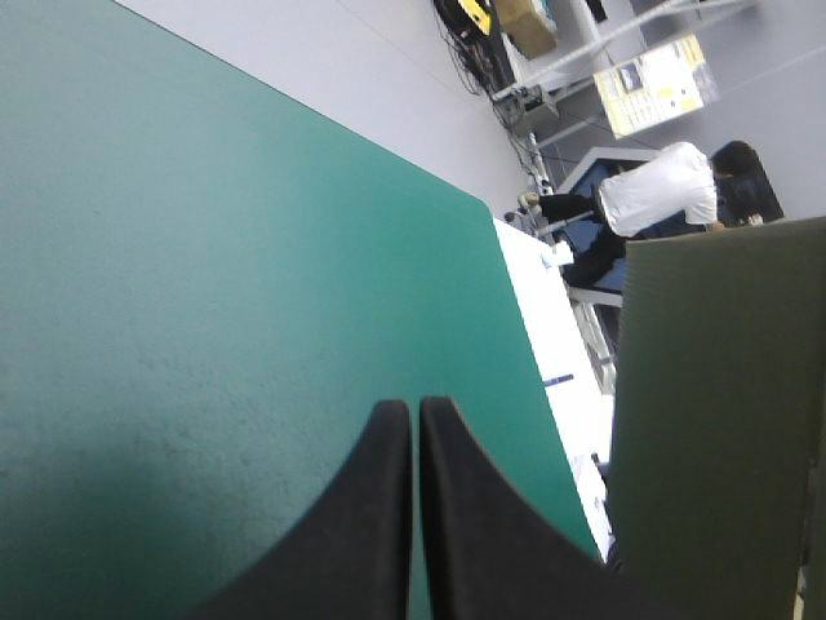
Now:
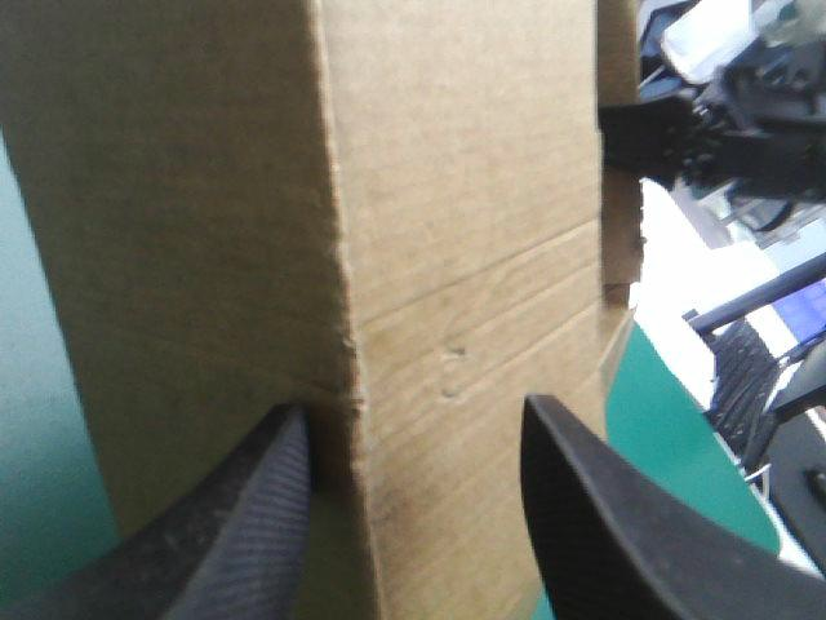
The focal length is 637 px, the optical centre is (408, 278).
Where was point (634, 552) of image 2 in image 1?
on the gripper
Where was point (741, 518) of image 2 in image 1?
out of view
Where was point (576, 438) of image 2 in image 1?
on the gripper
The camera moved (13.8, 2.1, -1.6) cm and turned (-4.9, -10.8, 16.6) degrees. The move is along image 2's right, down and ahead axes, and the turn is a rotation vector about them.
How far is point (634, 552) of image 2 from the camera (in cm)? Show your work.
Match in image 1: it moves with the camera, so can't triangulate
Depth ≈ 7.0 cm
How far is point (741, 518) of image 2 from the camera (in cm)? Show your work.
Match in image 1: out of view, so can't triangulate
Depth ≈ 70.9 cm
